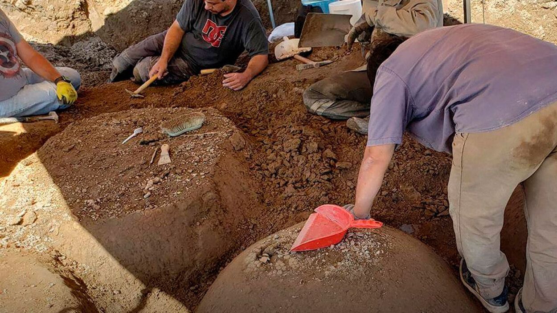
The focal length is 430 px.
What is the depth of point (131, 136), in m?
2.68
